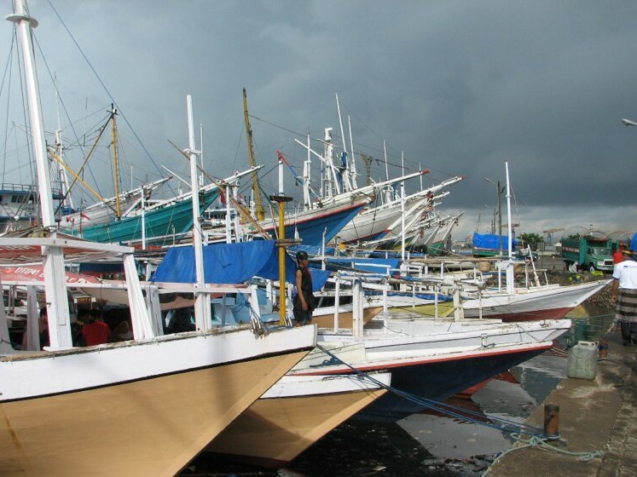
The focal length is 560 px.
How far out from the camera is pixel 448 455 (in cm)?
1028

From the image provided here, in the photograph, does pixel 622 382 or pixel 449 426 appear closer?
pixel 622 382

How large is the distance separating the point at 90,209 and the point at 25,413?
99.5 feet

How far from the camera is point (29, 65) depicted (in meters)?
6.91

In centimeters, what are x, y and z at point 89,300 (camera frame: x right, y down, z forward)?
(-504, 136, 1228)

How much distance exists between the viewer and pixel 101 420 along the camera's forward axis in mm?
6713

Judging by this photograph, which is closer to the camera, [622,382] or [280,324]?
[280,324]

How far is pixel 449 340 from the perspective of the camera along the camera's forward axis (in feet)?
36.6

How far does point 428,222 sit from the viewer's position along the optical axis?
42782 millimetres

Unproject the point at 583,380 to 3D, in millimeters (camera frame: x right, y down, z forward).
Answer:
(4815, 2579, 10282)

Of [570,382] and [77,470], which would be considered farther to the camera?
[570,382]

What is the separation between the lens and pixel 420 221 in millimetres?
42805

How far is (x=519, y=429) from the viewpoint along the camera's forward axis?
8128 mm

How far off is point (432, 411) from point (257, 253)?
19.2 ft

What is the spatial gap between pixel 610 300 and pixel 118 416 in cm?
3784

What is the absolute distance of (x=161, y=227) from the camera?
31.9 meters

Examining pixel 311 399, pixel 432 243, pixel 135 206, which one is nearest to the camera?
pixel 311 399

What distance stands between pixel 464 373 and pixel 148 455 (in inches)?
244

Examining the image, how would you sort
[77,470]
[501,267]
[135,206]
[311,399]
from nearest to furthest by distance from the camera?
[77,470], [311,399], [501,267], [135,206]

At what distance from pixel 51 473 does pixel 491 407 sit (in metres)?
10.1

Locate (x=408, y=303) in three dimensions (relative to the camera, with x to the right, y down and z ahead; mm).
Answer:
(2855, 2083, 17981)

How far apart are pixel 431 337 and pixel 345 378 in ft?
8.77

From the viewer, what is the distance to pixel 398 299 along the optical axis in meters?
18.2
